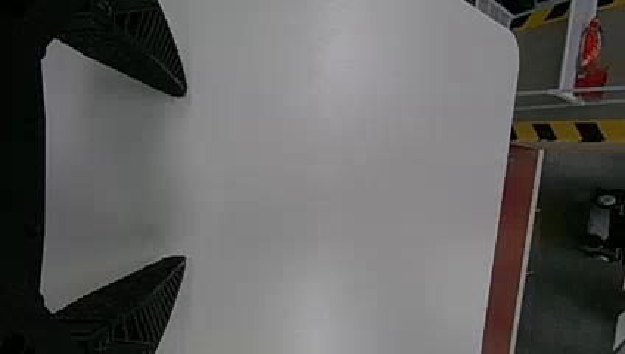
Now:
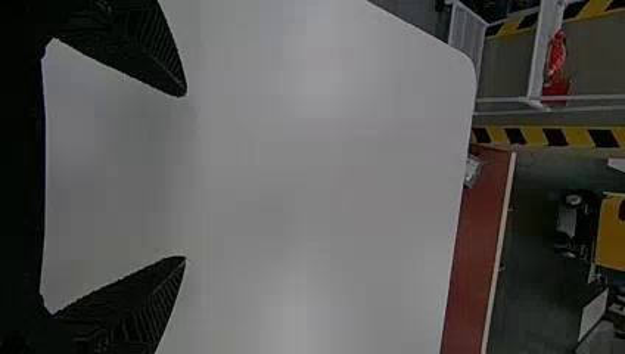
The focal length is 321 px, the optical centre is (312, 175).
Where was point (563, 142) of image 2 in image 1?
[599, 137]
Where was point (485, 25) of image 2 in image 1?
[510, 17]
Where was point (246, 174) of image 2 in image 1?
[271, 151]
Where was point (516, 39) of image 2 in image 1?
[546, 29]
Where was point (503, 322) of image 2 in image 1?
[531, 329]
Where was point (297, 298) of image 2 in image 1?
[327, 297]
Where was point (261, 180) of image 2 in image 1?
[287, 158]
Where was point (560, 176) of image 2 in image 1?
[591, 175]
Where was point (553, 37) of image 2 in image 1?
[588, 25]
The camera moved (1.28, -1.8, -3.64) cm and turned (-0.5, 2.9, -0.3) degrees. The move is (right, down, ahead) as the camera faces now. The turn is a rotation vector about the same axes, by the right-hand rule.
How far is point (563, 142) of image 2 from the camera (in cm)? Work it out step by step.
In image 1: (599, 137)
Lens distortion: small
With the camera's turn undone = (599, 137) rotated by (0.5, -2.9, 0.3) degrees = (571, 137)
Shift in x = 571 - 563 = 8 px, too small to triangulate
Depth by eye ~ 163.5 cm
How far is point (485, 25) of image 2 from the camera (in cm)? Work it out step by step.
In image 1: (510, 17)
Lens distortion: small
With the camera's turn undone = (510, 17) rotated by (0.5, -2.9, 0.3) degrees = (490, 19)
Shift in y = 19 - 25 = -6 px, too small to triangulate
Depth by eye ~ 188.9 cm
